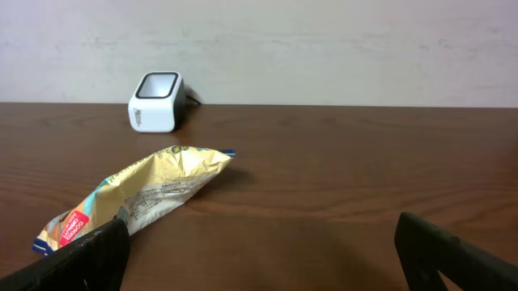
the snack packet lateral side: left
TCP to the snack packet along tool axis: 16.0 cm
